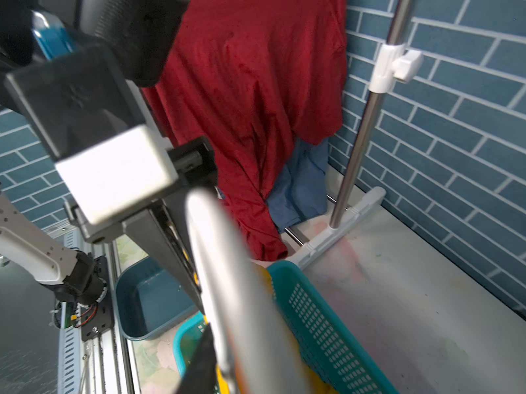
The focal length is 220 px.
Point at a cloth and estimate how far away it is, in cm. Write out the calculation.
Position in the image: (298, 200)
Edge pixels: (274, 184), (325, 185)
Apparent size = sqrt((325 - 274)^2 + (185 - 184)^2) = 51 px
Physical size ≈ 14.1 cm
Distance from the camera = focal length * physical size / apparent size = 220 * 14.1 / 51 = 60.8 cm
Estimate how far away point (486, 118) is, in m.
0.366
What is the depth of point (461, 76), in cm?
37.1
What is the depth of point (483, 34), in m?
0.330
